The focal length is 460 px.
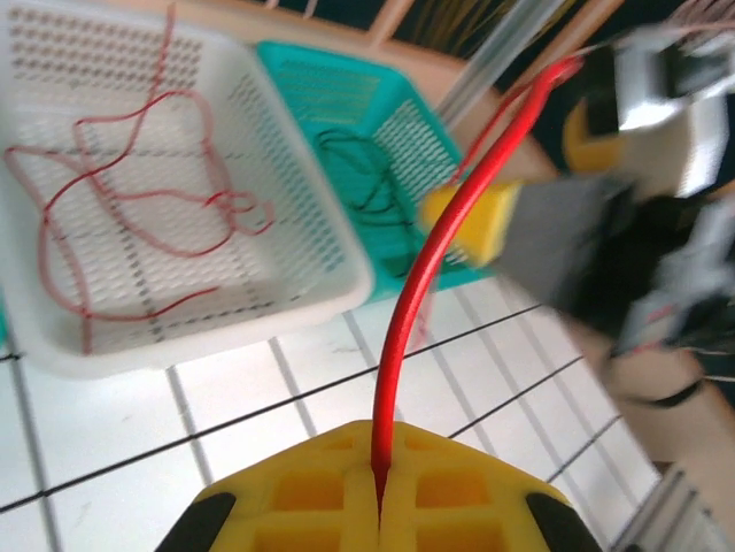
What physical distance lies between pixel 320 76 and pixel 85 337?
430 millimetres

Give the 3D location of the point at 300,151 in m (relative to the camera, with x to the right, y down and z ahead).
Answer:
(-0.065, -0.127, 0.453)

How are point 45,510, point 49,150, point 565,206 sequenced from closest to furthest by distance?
1. point 565,206
2. point 45,510
3. point 49,150

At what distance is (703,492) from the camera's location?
2.240 ft

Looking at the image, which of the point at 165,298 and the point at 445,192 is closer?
the point at 445,192

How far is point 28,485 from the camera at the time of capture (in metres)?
0.294

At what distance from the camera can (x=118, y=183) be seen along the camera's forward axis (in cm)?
44.0

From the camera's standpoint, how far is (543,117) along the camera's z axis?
2.583ft

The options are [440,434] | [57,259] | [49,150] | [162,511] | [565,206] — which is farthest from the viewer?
[440,434]

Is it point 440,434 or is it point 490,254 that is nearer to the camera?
point 490,254

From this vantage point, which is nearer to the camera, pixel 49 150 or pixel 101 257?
pixel 101 257

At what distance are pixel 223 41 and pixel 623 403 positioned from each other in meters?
0.787

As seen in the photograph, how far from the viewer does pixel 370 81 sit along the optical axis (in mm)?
653

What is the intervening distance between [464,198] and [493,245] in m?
0.114

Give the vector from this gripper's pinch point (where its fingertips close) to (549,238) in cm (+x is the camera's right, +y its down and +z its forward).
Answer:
(7.3, -5.0, 8.9)

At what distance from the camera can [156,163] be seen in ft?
1.566

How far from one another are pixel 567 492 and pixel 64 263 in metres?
0.590

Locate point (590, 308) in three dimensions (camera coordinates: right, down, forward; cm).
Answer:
(9.6, 1.3, 19.3)

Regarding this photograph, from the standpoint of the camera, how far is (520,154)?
2.707ft

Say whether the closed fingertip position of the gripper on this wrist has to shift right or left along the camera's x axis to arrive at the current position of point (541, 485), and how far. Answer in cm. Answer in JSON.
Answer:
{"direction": "right", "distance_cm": 2.5}

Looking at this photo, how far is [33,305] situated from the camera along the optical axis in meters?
0.259

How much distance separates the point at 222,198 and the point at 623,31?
64.2 cm

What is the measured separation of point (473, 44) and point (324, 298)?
61.4 cm

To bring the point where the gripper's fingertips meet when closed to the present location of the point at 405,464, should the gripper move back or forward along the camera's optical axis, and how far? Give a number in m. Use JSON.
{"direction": "back", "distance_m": 0.021}

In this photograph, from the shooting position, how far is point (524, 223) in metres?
0.182

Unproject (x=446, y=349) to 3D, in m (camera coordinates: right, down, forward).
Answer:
(0.101, 0.088, 0.567)

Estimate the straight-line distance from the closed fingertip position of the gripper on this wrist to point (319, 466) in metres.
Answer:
0.024
